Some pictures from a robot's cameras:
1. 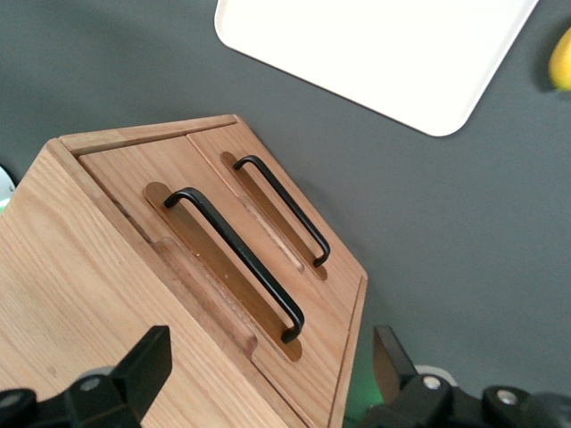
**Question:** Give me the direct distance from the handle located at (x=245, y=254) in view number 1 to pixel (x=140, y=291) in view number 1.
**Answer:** approximately 8.7 centimetres

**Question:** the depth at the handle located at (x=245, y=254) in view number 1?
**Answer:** approximately 29.5 centimetres

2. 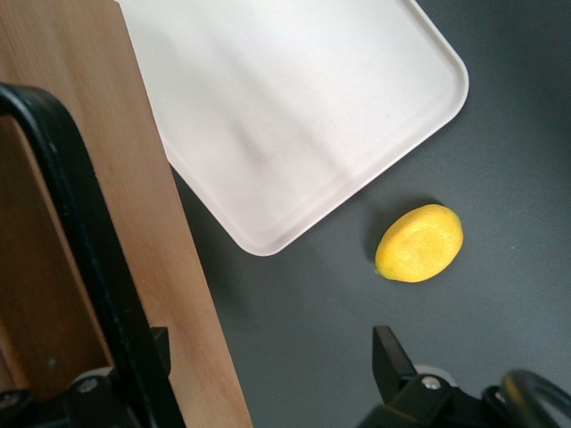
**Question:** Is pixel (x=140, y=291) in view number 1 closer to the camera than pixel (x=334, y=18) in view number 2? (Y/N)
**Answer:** Y

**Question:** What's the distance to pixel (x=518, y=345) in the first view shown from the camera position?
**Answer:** approximately 53.9 centimetres

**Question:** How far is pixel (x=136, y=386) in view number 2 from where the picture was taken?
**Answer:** approximately 9.8 centimetres

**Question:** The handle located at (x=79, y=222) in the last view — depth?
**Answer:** approximately 8.5 centimetres

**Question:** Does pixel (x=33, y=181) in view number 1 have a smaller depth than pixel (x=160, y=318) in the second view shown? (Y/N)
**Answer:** N

